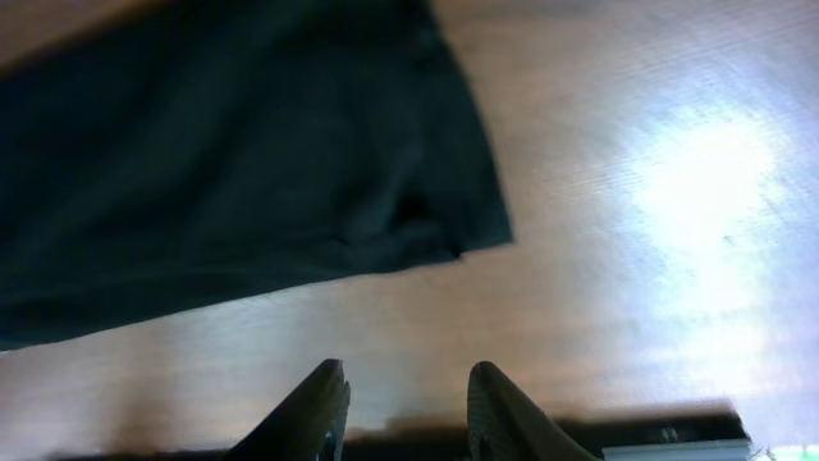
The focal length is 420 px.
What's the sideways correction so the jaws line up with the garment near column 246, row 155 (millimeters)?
left 82 millimeters

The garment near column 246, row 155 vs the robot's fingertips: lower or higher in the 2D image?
higher

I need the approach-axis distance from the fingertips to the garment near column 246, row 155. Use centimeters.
13.6 centimeters

